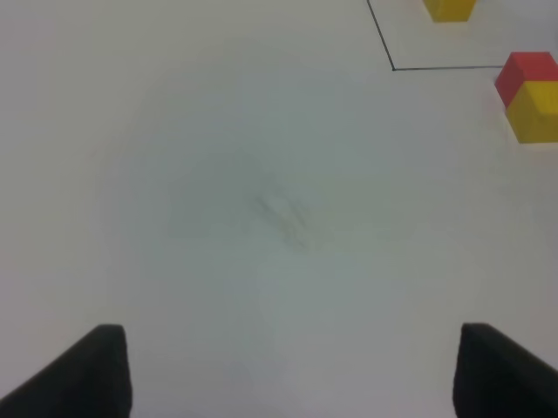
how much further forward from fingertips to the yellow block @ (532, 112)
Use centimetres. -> 31.6cm
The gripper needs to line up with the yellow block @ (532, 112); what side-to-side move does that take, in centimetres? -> 19.5cm right
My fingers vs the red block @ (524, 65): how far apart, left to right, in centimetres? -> 19.6cm right
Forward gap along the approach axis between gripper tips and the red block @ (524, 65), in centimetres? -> 34.8cm
